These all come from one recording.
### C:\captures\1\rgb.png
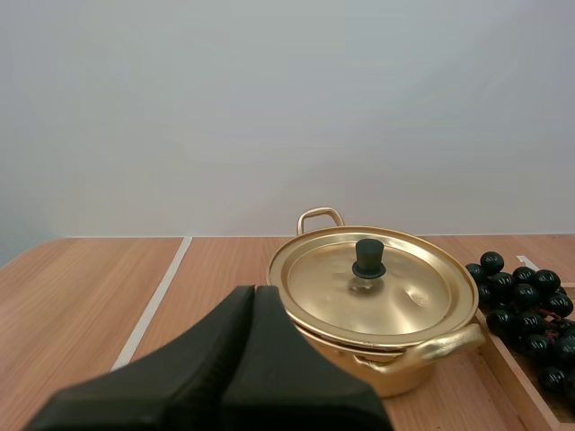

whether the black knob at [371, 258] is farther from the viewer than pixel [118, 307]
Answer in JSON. {"value": false}
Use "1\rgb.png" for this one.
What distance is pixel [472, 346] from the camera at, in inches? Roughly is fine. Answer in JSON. {"value_in": 8}
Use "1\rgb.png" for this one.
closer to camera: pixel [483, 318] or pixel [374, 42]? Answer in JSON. {"value": "pixel [483, 318]"}
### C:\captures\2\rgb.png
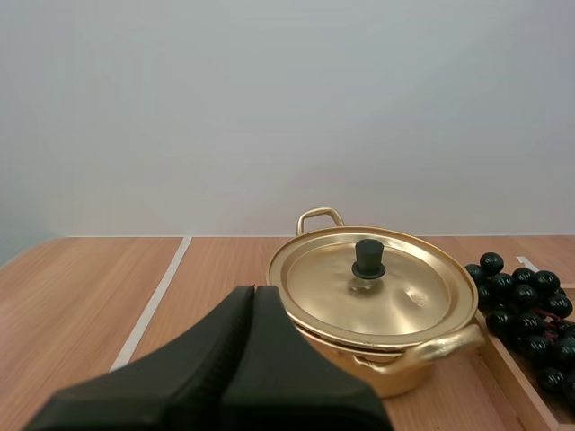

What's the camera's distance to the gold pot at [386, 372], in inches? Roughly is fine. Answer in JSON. {"value_in": 9}
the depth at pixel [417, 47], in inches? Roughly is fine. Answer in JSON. {"value_in": 16}
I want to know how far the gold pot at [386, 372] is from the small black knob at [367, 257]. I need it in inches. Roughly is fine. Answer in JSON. {"value_in": 3}
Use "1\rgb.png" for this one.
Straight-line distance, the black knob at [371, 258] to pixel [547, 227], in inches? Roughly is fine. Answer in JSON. {"value_in": 15}
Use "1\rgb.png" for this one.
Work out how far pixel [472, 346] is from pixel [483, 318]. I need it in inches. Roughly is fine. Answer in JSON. {"value_in": 5}
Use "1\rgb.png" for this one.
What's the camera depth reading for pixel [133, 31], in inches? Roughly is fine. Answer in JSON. {"value_in": 15}
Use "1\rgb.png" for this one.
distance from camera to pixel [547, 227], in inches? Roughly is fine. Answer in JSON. {"value_in": 20}
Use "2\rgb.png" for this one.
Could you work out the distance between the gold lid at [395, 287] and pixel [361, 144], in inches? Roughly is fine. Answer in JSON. {"value_in": 9}
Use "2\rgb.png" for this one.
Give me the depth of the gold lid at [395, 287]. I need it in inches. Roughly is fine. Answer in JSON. {"value_in": 11}
